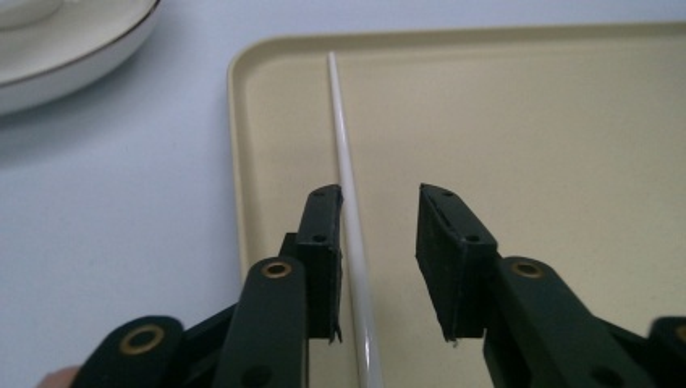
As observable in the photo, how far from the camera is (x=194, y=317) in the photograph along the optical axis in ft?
0.391

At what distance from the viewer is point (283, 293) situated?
6.2 centimetres

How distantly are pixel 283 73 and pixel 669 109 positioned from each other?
23.3cm

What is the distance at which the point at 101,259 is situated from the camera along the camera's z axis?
12.9cm

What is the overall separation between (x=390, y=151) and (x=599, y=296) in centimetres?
10.5

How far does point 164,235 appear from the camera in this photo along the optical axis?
13.7 cm

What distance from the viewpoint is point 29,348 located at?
0.110m

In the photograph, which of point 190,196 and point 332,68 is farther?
point 332,68

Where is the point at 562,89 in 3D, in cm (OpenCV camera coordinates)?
(13.5, -6.4, 21.5)

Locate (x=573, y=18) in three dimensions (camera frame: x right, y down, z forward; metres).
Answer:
(0.183, -0.140, 0.277)

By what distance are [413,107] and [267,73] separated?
83 mm

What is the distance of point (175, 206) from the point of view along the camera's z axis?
145 millimetres

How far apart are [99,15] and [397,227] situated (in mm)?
214

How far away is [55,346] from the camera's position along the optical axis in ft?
0.363

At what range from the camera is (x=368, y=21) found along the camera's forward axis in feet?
0.802

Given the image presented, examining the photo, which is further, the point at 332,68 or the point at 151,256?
the point at 332,68

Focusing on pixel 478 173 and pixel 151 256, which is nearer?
pixel 151 256

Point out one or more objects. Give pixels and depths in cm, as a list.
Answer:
- white chopstick (347, 177): 15.9 cm
